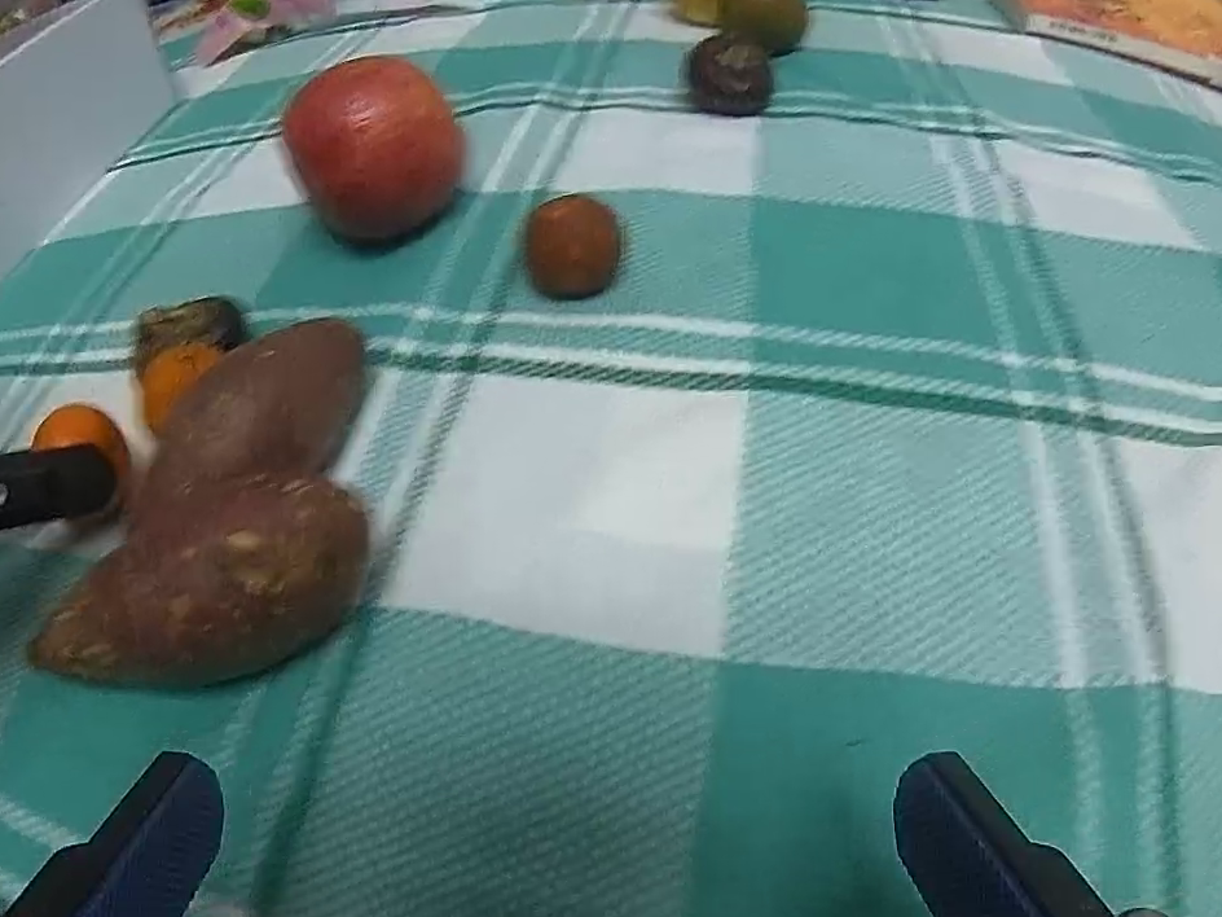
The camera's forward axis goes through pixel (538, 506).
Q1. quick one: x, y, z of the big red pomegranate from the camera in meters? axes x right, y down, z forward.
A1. (-0.057, -0.123, 0.225)

